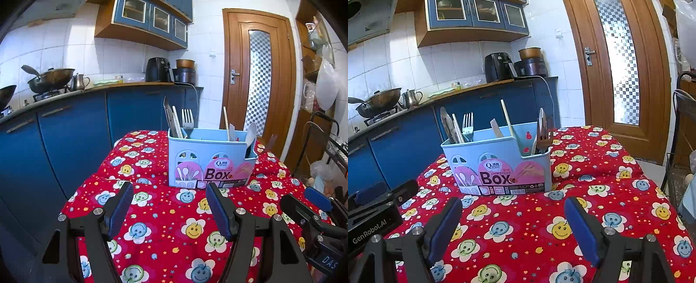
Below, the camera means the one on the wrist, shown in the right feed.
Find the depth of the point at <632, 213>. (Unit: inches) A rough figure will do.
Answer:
7 inches.
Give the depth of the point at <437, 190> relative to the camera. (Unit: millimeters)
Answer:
315 millimeters.
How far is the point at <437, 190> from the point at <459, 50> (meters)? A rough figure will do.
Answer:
1.40 meters.
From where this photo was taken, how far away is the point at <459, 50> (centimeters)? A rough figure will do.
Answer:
125 centimeters.
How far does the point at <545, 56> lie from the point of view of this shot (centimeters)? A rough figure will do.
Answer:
151 centimeters.
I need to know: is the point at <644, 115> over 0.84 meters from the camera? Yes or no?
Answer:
Yes.
